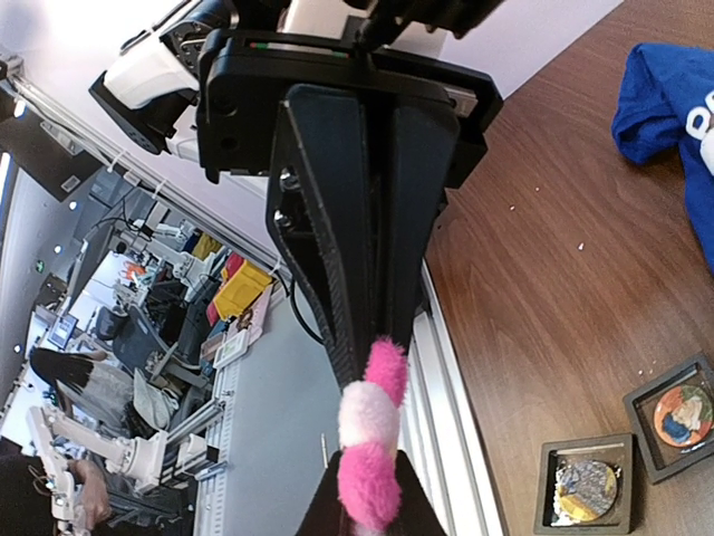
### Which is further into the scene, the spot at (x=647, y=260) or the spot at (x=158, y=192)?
That's the spot at (x=158, y=192).

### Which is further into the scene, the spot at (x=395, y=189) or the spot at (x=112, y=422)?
That's the spot at (x=112, y=422).

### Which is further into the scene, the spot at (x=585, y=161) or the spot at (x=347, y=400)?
That's the spot at (x=585, y=161).

